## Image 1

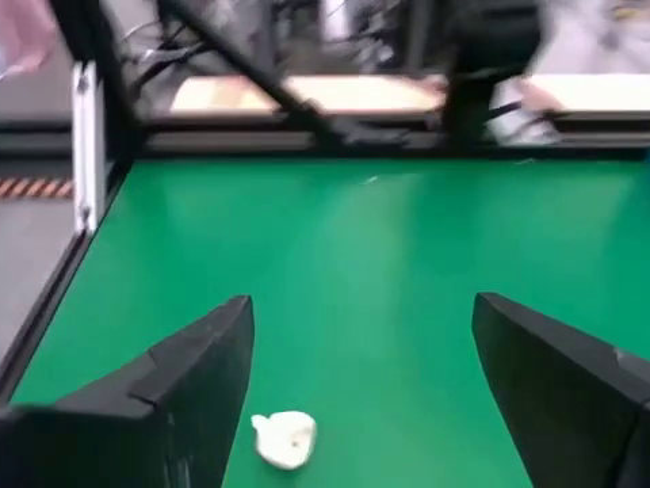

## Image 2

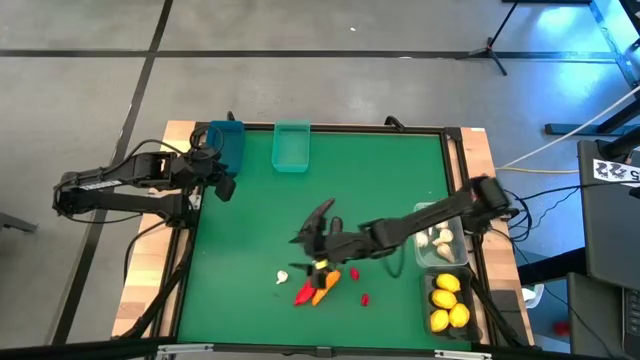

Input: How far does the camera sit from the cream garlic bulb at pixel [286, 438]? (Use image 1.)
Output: The cream garlic bulb at pixel [286, 438] appears at a camera distance of 26.5 centimetres.
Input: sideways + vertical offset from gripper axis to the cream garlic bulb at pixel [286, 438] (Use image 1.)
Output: Pointing the fingers straight at the cream garlic bulb at pixel [286, 438] calls for a shift of 2.8 centimetres to the left and 14.7 centimetres down.
